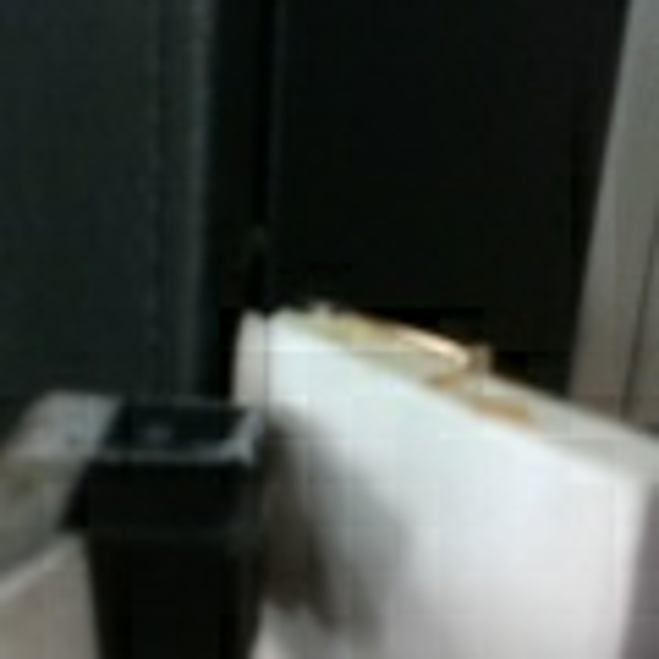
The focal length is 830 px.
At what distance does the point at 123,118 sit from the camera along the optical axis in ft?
0.230

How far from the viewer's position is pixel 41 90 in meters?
0.085

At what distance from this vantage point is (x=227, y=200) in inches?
2.48

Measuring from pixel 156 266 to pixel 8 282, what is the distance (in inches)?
1.64

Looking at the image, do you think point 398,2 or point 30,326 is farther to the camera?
point 30,326

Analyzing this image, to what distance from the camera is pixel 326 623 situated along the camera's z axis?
0.183 feet

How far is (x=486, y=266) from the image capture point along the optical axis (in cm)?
7.4

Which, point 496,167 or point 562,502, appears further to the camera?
point 496,167

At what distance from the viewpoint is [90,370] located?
0.082 metres

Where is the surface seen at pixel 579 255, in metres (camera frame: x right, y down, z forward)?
(0.022, -0.010, 0.083)

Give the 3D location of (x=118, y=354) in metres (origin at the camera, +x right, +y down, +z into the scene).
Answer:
(-0.022, 0.000, 0.076)

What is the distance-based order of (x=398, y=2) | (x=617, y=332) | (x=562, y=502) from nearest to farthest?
(x=562, y=502)
(x=398, y=2)
(x=617, y=332)

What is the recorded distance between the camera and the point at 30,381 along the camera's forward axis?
0.098 metres

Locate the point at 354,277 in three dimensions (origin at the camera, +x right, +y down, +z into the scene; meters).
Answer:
(0.000, -0.007, 0.069)

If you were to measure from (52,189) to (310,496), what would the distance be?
48 millimetres

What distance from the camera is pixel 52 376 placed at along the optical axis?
0.300 feet

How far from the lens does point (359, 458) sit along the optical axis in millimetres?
51

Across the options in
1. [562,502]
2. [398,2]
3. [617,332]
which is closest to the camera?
[562,502]

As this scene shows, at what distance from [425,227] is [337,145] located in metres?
0.011
